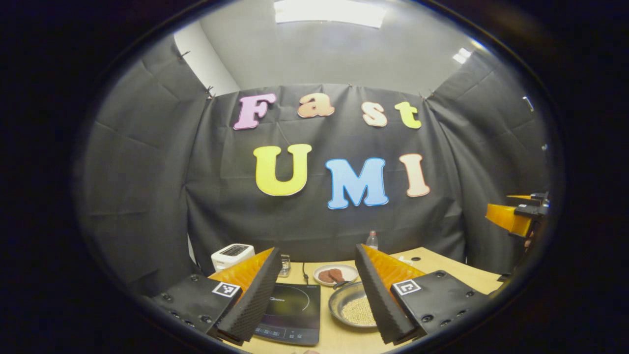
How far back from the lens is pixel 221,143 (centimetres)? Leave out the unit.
94.2
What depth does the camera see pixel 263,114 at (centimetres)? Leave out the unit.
102.4
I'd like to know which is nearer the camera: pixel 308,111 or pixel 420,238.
pixel 420,238
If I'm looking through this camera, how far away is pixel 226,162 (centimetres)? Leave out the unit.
91.0
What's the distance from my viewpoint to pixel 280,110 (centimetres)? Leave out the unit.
104.2
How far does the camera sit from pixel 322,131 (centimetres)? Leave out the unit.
99.1
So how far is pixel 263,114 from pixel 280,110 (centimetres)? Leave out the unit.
13.3
